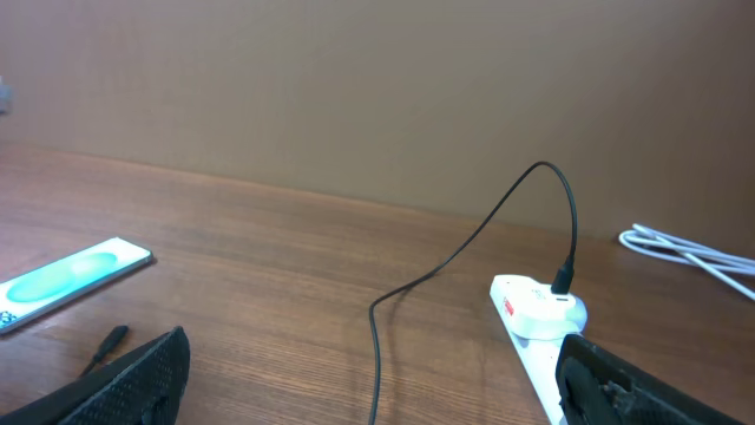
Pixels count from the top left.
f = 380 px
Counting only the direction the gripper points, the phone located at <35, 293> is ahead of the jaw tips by 21.3 cm.
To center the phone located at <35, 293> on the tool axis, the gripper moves 31.4 cm to the left and 14.3 cm down.
